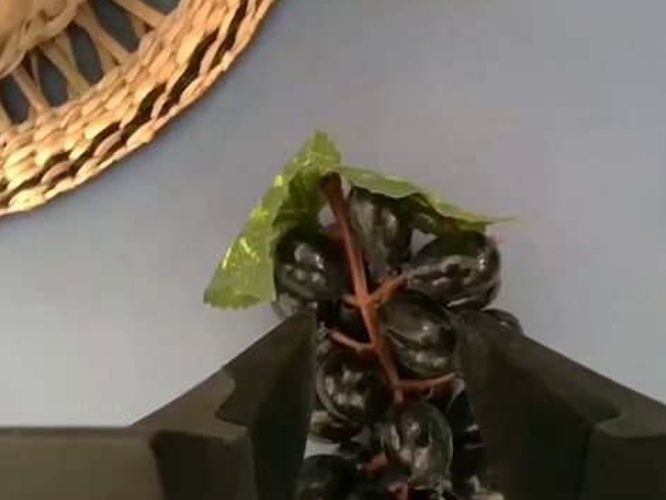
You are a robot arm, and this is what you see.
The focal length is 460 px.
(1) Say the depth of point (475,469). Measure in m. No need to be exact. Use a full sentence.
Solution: The distance from the camera to point (475,469) is 0.12 m.
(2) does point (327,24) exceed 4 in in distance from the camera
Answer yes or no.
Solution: yes
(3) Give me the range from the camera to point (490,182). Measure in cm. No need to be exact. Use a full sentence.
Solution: The distance between the lens and point (490,182) is 15 cm.
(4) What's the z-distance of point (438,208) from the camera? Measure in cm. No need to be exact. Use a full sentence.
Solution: Point (438,208) is at a depth of 12 cm.
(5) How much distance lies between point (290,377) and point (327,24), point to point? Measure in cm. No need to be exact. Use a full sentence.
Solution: The direct distance between point (290,377) and point (327,24) works out to 13 cm.
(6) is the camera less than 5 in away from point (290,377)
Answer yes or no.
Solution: yes
